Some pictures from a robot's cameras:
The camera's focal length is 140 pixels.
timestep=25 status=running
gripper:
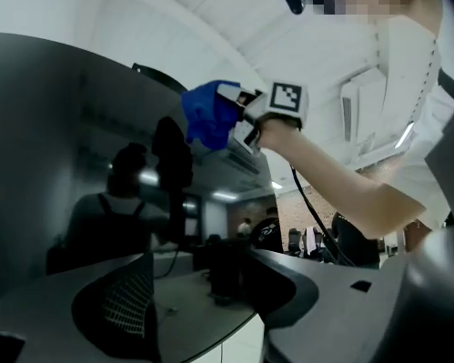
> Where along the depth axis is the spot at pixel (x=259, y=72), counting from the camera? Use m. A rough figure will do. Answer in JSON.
{"estimate_m": 1.4}
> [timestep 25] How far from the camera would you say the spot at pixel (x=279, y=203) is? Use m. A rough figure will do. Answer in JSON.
{"estimate_m": 5.0}
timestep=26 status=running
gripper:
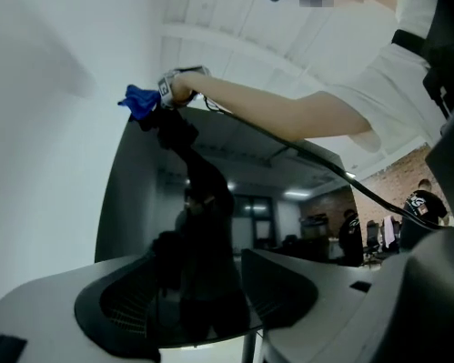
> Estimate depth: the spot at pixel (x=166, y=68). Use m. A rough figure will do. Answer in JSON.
{"estimate_m": 1.2}
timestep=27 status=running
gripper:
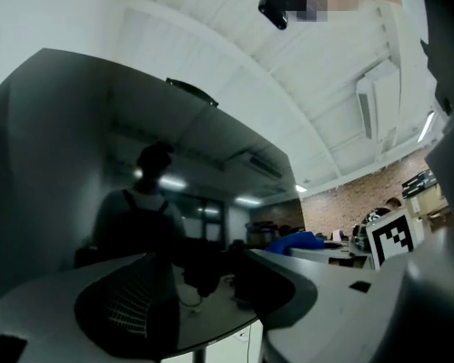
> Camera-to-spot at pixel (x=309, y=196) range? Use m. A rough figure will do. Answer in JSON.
{"estimate_m": 4.6}
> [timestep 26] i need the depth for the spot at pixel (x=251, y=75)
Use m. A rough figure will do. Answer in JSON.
{"estimate_m": 1.4}
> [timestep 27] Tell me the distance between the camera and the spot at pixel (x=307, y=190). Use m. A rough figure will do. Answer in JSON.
{"estimate_m": 4.7}
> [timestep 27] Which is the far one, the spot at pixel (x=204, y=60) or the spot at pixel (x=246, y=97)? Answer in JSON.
{"estimate": "spot at pixel (x=246, y=97)"}
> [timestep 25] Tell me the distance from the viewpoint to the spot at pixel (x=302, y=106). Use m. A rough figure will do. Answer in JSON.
{"estimate_m": 0.2}
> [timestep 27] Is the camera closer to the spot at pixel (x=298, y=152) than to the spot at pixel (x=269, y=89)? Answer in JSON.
{"estimate": false}
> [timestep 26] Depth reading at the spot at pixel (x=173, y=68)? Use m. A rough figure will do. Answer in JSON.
{"estimate_m": 1.2}
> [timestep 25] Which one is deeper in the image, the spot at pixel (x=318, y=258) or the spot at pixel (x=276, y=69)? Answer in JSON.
{"estimate": "spot at pixel (x=318, y=258)"}
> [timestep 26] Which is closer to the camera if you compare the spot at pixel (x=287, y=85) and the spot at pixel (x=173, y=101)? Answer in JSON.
{"estimate": "spot at pixel (x=173, y=101)"}
